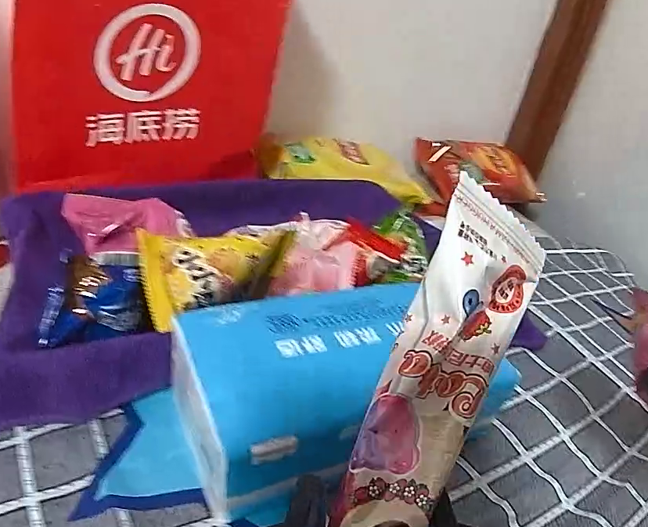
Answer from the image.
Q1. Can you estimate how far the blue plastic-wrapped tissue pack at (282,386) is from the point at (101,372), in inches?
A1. 3.8

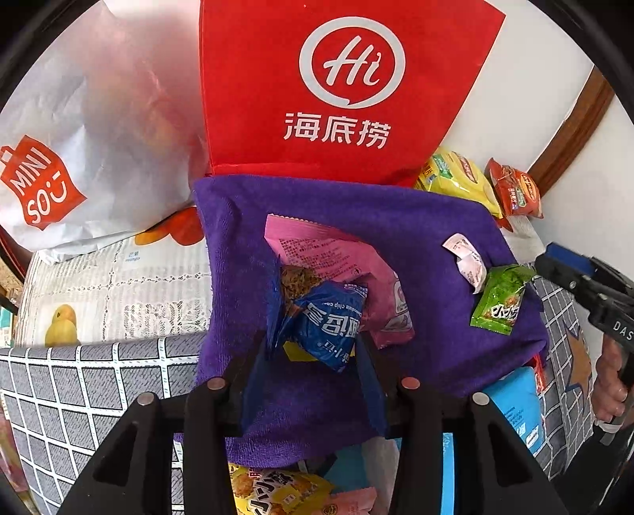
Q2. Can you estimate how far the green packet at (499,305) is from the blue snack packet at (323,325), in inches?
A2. 8.0

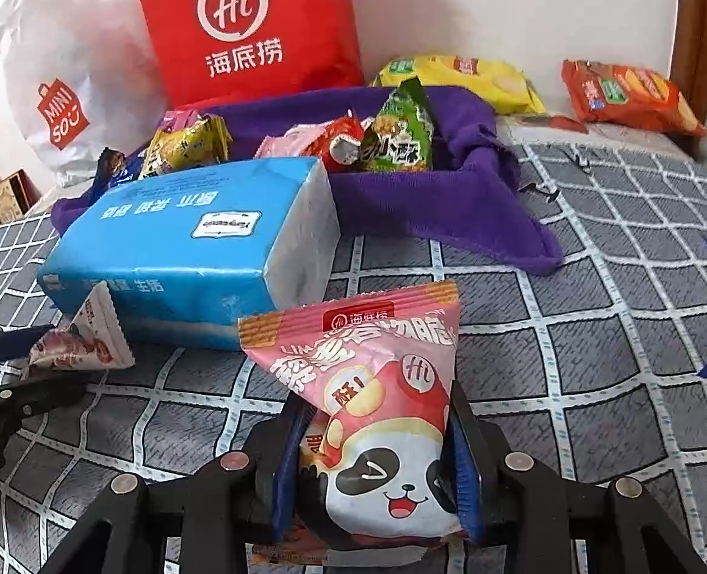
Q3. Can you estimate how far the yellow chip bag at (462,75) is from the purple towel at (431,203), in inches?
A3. 10.0

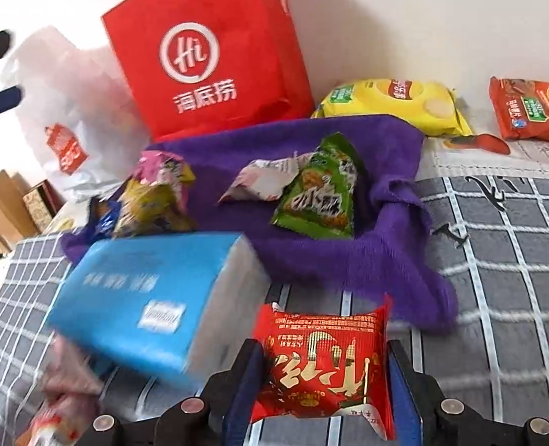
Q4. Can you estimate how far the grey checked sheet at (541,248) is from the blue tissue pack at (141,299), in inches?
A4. 10.5

